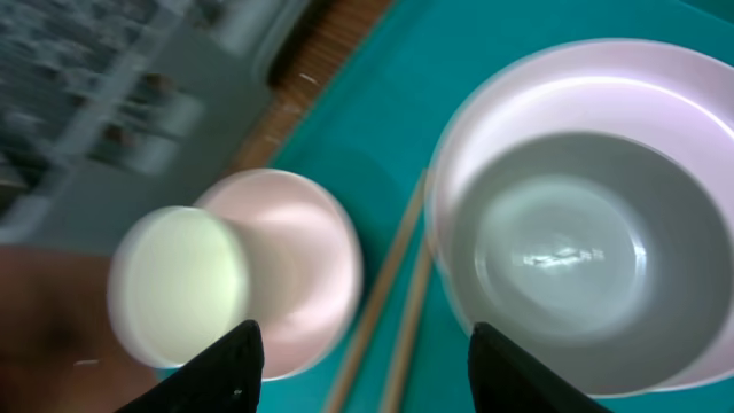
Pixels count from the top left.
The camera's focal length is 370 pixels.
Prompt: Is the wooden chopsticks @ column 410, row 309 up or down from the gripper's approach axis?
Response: down

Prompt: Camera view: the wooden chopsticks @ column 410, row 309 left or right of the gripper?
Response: right

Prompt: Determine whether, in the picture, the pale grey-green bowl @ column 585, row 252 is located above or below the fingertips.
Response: above

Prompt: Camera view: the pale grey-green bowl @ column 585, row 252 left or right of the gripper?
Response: right

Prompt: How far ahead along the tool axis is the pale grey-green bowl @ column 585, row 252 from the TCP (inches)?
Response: roughly 4 in

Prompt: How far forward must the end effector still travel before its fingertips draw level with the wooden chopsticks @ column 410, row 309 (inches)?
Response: roughly 4 in

